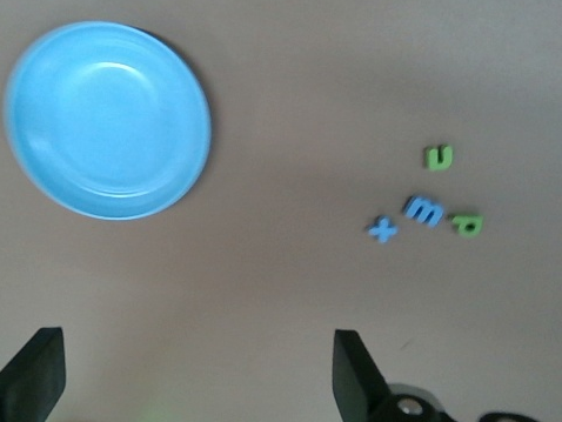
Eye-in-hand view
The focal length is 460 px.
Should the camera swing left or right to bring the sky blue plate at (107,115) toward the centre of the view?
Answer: left
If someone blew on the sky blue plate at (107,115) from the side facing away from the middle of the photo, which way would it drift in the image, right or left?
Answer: right
